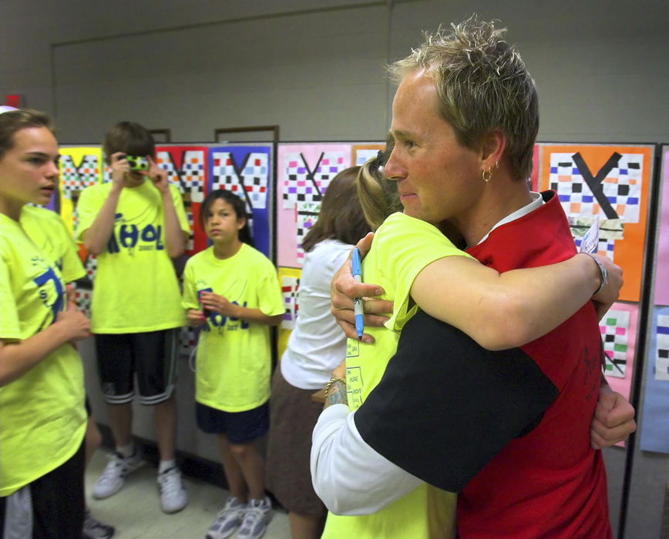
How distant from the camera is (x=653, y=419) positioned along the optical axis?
6.77ft

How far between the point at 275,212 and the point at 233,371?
830mm

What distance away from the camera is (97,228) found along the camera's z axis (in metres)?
2.72

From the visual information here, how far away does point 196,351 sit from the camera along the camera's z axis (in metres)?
2.76

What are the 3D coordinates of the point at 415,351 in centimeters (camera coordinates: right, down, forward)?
(11, 11, 71)

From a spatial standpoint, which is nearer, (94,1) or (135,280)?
(135,280)

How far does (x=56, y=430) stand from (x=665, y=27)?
3458mm

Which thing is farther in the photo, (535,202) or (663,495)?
(663,495)

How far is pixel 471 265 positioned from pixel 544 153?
1632 mm

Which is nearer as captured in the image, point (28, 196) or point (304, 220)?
point (28, 196)

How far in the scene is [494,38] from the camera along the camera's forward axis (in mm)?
771

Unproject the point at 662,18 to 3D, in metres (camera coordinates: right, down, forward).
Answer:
(1.77, -1.35, 2.81)

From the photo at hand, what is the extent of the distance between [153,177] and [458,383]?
7.96ft

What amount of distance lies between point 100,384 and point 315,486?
2581 mm

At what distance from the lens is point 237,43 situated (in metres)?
3.97

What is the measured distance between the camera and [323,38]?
3.64 meters

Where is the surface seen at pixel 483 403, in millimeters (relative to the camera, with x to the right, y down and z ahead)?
(198, 177, 688)

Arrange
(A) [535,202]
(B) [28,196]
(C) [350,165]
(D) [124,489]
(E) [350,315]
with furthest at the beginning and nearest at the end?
(D) [124,489]
(C) [350,165]
(B) [28,196]
(E) [350,315]
(A) [535,202]

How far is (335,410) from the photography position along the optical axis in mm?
943

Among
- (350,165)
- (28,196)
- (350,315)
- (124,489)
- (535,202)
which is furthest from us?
(124,489)

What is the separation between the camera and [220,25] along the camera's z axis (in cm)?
401

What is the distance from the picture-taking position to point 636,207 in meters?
2.01

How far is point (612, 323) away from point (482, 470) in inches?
61.1
